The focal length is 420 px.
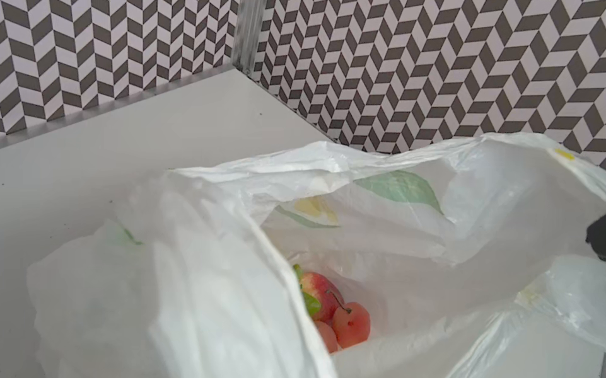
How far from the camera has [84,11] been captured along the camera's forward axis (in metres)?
0.509

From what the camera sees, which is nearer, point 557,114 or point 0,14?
point 0,14

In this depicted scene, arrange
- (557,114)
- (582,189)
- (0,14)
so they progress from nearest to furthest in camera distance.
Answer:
(582,189) < (0,14) < (557,114)

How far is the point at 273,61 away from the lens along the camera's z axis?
761 millimetres

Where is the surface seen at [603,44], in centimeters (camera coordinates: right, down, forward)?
(34.2, -15.6, 47.4)

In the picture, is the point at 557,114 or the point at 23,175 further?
the point at 557,114

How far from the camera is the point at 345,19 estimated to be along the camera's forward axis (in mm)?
644

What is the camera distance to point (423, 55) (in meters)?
0.599

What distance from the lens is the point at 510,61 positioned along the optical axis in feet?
1.760

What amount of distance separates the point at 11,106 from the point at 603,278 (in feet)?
1.962

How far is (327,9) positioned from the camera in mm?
655

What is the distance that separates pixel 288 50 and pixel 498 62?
343 mm

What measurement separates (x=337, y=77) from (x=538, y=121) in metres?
0.304

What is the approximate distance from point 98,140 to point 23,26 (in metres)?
0.142

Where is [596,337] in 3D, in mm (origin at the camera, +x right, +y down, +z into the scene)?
(158, 74, 229)

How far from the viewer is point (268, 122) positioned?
0.664m

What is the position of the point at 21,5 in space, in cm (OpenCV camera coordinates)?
(-30.3, -18.5, 45.2)

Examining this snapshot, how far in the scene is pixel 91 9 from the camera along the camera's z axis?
0.512 metres

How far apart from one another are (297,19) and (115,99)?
12.37 inches

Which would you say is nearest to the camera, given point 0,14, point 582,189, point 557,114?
point 582,189

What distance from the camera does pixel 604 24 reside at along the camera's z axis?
465 millimetres

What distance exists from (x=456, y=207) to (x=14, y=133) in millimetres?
534
